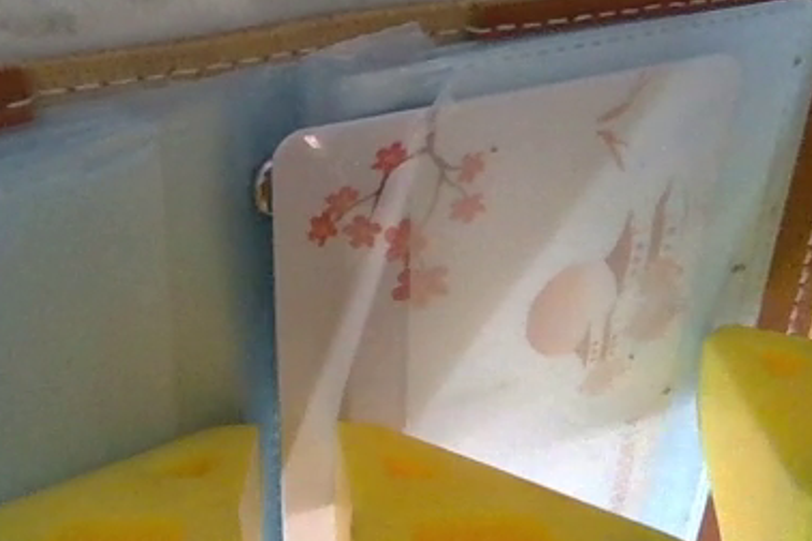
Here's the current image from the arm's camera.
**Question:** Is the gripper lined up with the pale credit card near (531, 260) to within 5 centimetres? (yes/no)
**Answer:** yes

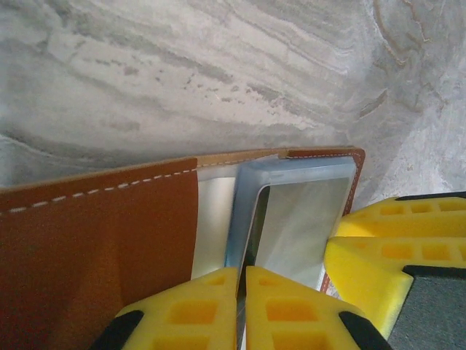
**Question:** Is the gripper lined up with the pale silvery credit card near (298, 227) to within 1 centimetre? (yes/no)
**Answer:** no

